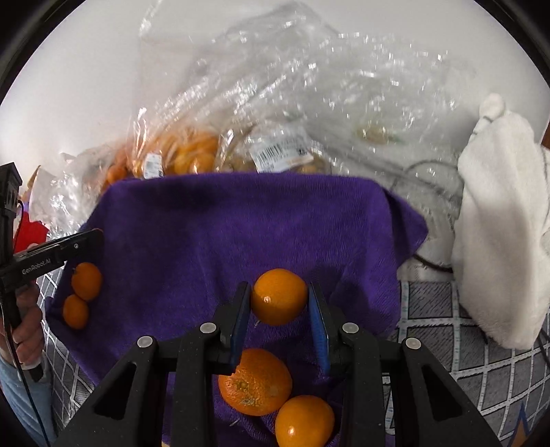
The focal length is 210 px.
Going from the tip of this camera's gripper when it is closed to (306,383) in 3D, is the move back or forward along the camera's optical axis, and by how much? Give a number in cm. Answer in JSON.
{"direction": "back", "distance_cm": 2.7}

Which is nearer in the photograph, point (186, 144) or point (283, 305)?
point (283, 305)

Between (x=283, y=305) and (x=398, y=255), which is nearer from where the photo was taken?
(x=283, y=305)

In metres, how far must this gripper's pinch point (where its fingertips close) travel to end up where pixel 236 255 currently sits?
0.054

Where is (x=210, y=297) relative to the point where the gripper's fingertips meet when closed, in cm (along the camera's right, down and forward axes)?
(-5.2, 1.2, 2.0)

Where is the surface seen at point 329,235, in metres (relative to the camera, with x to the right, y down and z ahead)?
(0.038, 0.002, 0.156)

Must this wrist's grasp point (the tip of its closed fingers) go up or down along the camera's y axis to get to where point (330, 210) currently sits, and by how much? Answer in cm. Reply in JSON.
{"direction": "up", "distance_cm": 5.4}

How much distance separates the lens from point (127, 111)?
10.26 inches

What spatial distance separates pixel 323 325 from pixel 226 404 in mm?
97

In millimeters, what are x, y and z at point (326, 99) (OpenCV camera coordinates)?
(48, -135, 180)

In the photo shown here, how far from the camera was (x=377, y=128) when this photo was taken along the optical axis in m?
0.188

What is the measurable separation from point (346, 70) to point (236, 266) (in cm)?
21.0

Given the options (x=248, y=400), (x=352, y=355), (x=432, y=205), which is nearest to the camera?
(x=352, y=355)

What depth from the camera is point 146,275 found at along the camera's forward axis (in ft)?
0.562

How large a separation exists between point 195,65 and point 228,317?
282 mm

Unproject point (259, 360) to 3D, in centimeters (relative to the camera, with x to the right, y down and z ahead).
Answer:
(-1.0, 6.6, 9.7)

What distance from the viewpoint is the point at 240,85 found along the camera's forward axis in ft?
0.658

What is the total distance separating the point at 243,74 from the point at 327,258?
8.56 inches

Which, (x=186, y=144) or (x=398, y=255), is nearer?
(x=398, y=255)

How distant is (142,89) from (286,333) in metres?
0.372

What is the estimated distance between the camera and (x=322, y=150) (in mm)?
170

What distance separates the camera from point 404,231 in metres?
0.137

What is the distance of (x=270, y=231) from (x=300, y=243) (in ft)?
0.091

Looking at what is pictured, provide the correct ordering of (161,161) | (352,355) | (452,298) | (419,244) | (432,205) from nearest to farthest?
(352,355), (452,298), (419,244), (432,205), (161,161)

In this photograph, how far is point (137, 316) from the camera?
14.9 cm

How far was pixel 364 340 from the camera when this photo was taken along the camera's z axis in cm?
6.7

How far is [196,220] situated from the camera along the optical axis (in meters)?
0.194
